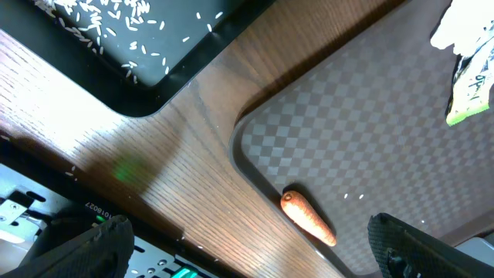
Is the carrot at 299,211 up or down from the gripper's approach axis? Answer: Down.
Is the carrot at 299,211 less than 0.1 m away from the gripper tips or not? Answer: No.
